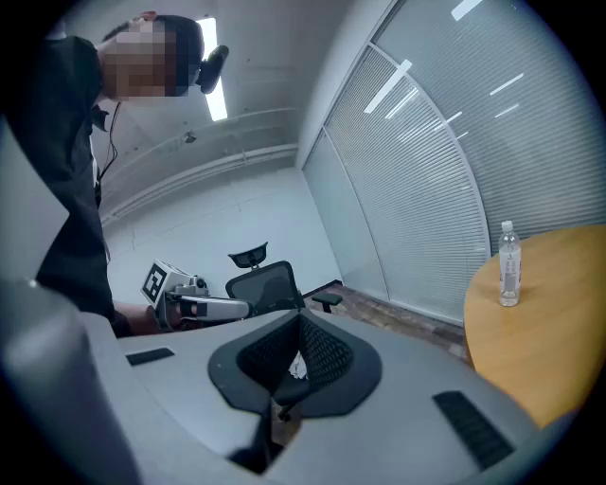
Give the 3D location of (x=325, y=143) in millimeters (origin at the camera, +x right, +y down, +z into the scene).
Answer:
(294, -1340, 1723)

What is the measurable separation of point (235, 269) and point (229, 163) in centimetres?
188.8

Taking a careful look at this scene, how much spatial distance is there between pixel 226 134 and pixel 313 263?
285.6 centimetres

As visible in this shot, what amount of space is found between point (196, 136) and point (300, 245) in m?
2.74

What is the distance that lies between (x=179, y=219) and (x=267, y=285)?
2.61 meters

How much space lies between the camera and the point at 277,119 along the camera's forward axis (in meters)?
2.20

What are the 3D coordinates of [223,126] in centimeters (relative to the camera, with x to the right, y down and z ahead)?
(-138.5, -201.0, 190.8)

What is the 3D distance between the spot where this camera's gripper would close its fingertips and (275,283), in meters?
1.04

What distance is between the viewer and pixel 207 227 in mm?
2406

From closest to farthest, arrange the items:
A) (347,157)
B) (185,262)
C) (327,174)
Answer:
(347,157), (327,174), (185,262)

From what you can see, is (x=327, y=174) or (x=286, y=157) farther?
(x=286, y=157)

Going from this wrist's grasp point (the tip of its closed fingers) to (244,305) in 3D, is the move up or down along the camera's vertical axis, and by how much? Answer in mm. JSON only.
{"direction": "down", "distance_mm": 32}

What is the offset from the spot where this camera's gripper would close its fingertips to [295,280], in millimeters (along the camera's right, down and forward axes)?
(-138, 677, 2531)

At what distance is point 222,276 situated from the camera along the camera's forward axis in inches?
94.53

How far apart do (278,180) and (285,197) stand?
38.7 centimetres

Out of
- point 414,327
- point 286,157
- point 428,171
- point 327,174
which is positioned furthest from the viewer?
point 286,157

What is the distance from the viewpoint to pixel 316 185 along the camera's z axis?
2.39m

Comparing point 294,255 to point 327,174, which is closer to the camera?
point 327,174

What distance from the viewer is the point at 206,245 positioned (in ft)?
7.81

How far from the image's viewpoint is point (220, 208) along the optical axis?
2.47 m

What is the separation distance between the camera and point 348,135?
131.1 centimetres

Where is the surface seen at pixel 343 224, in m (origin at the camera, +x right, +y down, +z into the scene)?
(0.578, -0.248, 2.051)

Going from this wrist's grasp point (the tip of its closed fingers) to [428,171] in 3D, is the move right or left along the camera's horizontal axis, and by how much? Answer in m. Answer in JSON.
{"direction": "right", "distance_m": 0.892}

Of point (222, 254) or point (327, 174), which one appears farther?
point (222, 254)

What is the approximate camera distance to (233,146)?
2.30 m

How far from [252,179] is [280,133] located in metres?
1.11

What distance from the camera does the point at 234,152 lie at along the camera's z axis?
7.745ft
